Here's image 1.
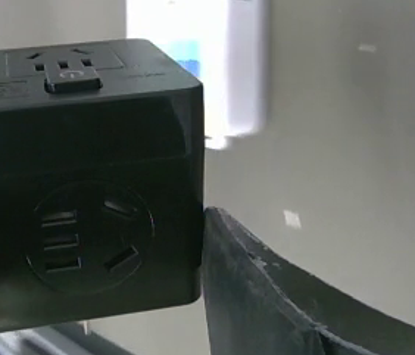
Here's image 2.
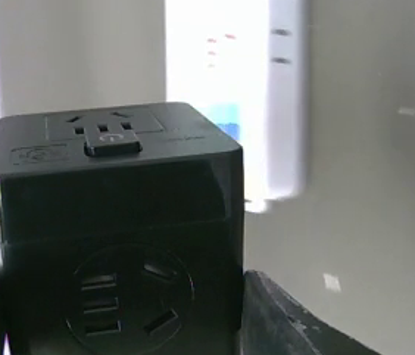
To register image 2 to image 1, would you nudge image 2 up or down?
up
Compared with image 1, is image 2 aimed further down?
no
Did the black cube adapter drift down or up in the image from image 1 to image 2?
down
